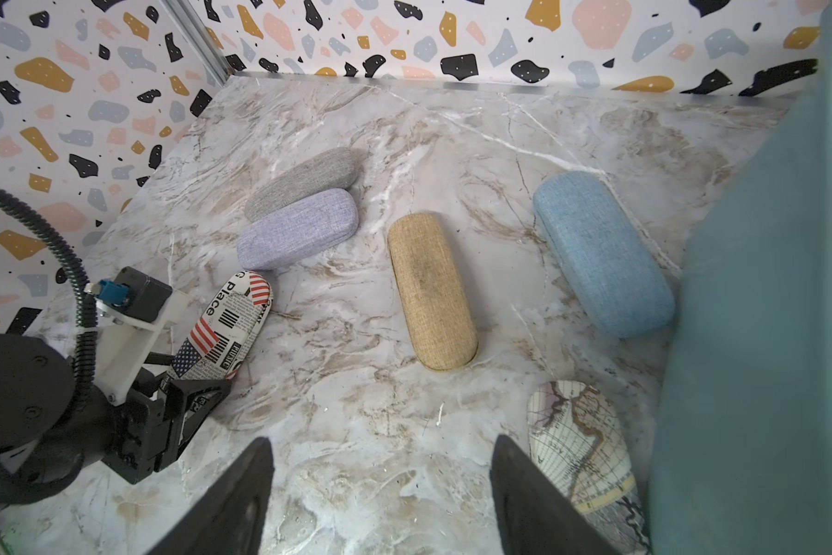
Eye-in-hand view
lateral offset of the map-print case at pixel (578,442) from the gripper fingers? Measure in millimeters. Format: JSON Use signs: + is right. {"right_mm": 133}
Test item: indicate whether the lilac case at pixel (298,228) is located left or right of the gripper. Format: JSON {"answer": "left"}
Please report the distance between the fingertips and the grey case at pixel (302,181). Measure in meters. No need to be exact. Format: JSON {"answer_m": 0.36}
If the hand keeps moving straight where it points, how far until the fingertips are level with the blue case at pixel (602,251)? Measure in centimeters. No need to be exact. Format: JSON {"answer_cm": 18}
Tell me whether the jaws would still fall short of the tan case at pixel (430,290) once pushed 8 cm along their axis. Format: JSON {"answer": true}
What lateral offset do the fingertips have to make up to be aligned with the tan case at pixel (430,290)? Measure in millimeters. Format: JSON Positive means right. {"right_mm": 43}
